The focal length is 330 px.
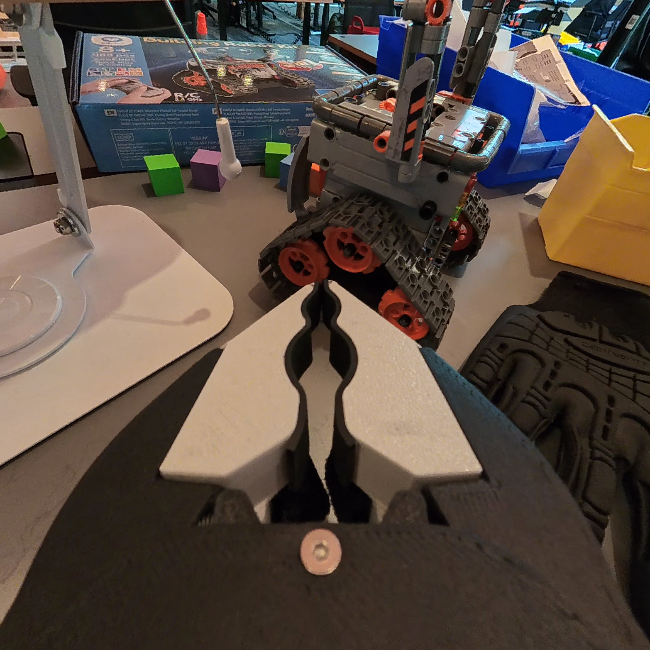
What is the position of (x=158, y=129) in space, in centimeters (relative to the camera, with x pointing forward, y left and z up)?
(29.9, 15.1, 17.8)

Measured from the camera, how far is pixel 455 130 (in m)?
0.173

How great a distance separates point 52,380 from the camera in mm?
176

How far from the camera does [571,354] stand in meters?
0.209

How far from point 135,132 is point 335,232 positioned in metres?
0.233

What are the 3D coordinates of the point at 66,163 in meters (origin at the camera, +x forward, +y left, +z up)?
(0.186, 0.146, 0.091)

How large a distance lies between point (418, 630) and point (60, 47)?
8.53 inches

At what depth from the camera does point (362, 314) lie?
10.9cm

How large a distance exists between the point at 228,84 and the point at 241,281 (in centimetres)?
22.7

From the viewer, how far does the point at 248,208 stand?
30.5 cm

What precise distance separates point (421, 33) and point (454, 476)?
0.148m

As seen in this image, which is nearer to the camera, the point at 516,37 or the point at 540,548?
the point at 540,548

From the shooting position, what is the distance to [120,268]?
0.232m

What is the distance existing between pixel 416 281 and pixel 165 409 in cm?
14.8

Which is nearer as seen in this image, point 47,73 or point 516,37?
point 47,73

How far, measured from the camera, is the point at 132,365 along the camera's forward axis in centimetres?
18.9

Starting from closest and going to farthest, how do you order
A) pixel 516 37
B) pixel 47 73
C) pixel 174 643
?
pixel 174 643 → pixel 47 73 → pixel 516 37

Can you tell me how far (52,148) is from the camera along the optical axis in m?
0.180

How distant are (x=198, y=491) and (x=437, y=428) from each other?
49 mm

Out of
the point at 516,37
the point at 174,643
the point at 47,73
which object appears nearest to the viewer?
the point at 174,643

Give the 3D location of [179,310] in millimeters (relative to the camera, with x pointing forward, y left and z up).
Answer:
(217, 95, 10)

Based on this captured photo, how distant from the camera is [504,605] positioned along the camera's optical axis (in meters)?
0.045

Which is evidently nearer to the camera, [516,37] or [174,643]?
[174,643]
